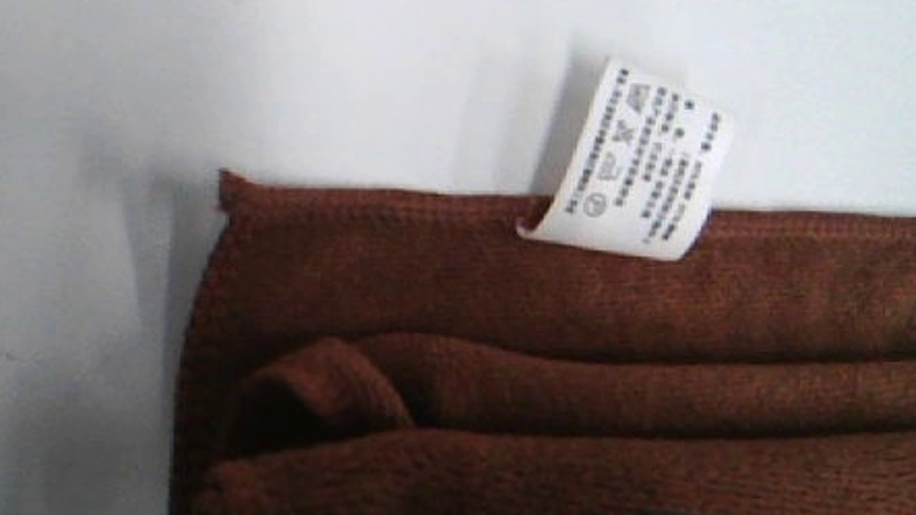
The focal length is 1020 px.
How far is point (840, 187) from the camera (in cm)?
18.8
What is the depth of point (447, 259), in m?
0.158
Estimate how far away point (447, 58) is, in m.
0.160
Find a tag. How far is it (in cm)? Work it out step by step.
Location: (633, 158)
Endpoints: (597, 250), (685, 90)
Size in the image = √((685 - 597)² + (250 - 90)²) = 183 px
Actual size ≈ 2.8 cm
Depth = focal length · actual size / size in the image = 1020 · 2.8 / 183 = 15.6 cm
